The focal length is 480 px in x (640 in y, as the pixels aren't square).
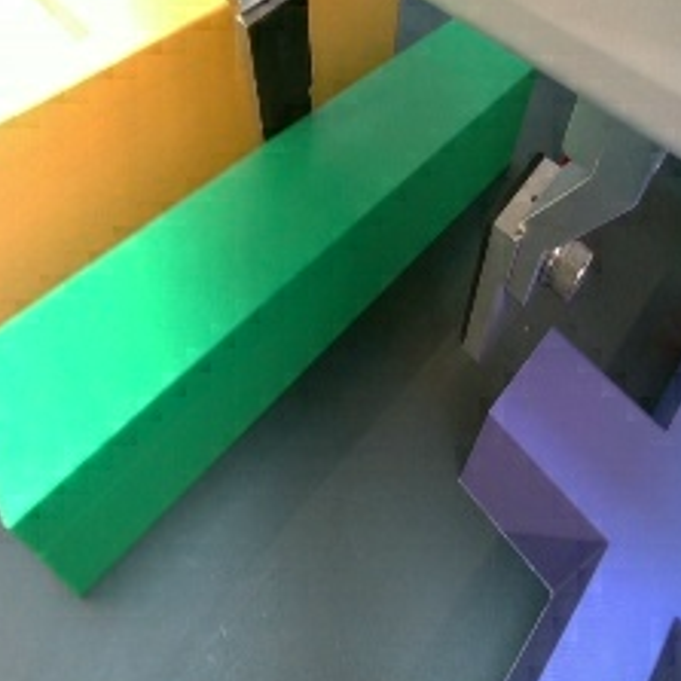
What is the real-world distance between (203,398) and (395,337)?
0.227ft

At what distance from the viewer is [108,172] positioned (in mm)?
148

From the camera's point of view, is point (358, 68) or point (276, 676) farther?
point (358, 68)

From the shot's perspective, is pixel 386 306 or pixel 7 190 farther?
pixel 386 306

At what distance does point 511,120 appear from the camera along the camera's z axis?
0.606ft

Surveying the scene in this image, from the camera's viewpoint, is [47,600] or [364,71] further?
[364,71]

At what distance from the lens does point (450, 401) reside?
0.15 meters

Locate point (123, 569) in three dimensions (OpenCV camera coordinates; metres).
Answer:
(-0.056, 0.044, 0.124)

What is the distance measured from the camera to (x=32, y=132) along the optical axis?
0.415ft

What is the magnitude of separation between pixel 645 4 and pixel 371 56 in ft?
0.60

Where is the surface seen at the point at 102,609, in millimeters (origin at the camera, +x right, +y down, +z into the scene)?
(-59, 50, 119)

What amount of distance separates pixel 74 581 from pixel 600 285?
184 millimetres

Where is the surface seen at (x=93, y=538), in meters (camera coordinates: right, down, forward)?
(-0.058, 0.035, 0.112)

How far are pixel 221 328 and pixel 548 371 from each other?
0.272ft

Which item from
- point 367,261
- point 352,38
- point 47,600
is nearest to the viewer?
point 47,600

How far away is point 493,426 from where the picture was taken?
0.12 meters

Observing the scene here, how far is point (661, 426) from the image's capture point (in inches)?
4.96

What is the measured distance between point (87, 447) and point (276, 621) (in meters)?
0.06

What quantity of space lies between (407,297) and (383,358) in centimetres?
2.3

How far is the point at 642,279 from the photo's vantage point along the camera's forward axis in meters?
0.18

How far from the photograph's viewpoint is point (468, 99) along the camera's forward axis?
16.5cm

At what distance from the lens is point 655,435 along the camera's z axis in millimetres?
115

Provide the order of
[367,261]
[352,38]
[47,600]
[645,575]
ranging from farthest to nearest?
[352,38]
[367,261]
[47,600]
[645,575]
